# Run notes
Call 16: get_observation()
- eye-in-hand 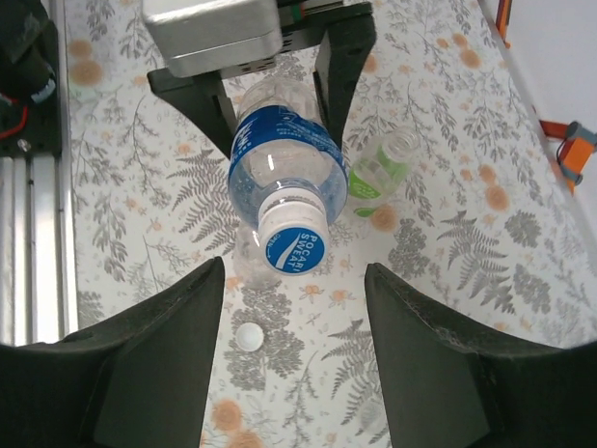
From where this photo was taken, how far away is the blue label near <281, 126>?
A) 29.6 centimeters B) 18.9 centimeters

B

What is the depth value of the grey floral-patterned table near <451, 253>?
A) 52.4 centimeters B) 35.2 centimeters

A

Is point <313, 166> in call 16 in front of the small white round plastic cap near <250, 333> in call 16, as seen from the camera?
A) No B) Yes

B

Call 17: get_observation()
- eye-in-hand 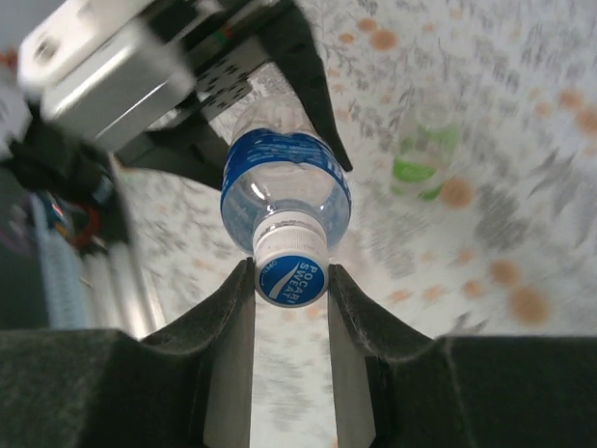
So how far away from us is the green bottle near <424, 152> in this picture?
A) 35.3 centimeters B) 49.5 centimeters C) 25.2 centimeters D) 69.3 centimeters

A

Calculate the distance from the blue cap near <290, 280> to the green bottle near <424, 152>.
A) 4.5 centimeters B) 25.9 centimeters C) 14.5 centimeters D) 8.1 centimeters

B

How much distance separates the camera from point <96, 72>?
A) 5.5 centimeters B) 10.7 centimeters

B

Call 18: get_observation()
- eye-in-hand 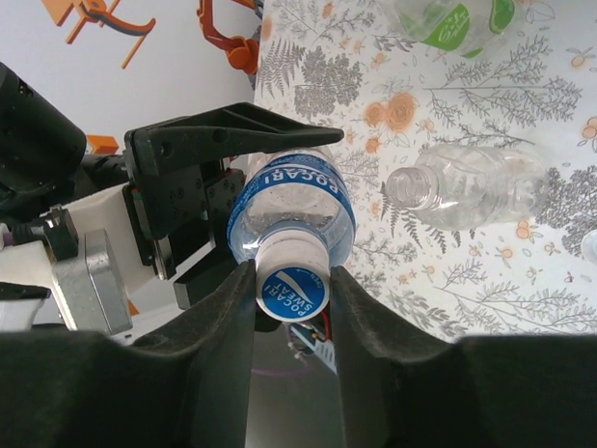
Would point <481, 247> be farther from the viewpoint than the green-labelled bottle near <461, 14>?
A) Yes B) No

A

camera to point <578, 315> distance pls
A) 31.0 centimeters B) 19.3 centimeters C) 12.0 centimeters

A

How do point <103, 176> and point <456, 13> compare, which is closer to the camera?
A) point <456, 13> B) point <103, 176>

B

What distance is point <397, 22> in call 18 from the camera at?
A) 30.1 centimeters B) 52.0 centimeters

A

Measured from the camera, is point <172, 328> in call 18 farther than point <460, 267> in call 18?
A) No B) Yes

A

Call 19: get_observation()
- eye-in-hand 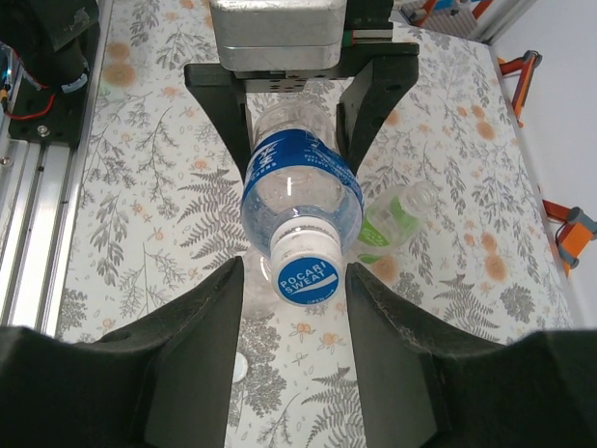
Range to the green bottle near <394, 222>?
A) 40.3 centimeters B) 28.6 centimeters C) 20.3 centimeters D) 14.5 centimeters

A

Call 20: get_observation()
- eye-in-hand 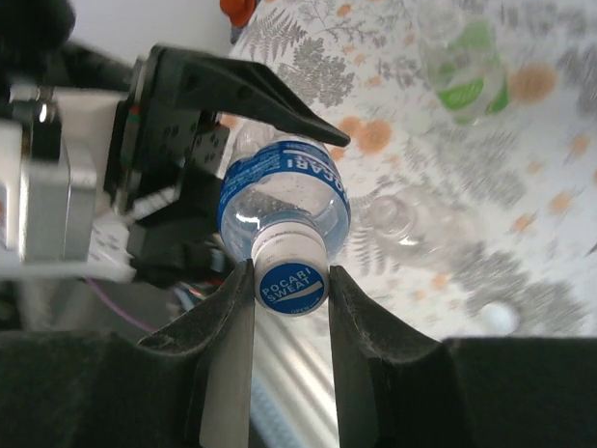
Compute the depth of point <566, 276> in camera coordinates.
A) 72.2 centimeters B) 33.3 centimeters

B

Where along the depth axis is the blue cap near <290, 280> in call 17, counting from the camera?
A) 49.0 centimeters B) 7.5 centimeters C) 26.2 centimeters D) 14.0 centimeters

D

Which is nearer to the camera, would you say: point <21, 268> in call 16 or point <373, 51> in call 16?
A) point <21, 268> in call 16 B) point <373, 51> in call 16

A

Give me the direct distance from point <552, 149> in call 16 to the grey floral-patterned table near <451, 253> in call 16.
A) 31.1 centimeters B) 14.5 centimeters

A

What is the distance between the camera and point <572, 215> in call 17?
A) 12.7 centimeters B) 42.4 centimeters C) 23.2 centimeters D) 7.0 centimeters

B

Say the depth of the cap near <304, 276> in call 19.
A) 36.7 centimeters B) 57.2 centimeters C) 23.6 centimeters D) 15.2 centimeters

D

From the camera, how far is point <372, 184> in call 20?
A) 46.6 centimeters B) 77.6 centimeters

A

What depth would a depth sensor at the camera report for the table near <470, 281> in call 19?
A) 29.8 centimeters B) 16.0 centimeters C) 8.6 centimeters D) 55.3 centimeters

D

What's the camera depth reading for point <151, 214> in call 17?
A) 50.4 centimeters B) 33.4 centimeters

A

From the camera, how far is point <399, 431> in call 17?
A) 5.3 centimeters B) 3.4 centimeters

A

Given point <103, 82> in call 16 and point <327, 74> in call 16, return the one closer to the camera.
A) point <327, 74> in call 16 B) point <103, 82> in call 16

A

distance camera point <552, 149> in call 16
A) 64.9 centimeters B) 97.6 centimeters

A

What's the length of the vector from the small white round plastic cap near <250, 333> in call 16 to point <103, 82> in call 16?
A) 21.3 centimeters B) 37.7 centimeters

B

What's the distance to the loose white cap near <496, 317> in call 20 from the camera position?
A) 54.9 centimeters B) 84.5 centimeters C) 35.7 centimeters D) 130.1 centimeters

C

